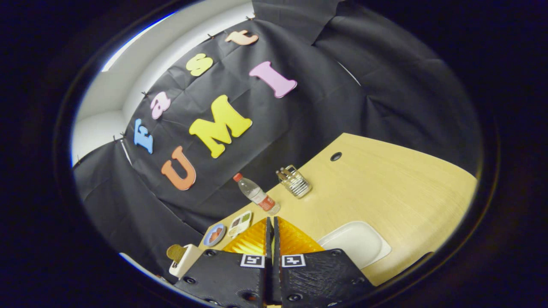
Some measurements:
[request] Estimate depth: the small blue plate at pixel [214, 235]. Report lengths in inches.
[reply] 24.3 in
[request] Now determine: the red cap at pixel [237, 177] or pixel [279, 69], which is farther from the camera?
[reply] pixel [279, 69]
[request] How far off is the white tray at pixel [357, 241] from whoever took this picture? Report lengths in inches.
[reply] 7.3 in
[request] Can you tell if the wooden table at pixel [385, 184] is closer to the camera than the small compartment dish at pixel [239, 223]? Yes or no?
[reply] yes
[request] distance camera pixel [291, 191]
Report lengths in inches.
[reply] 18.9 in
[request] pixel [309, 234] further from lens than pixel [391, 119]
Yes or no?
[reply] no
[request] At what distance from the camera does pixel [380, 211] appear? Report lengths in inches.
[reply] 8.4 in
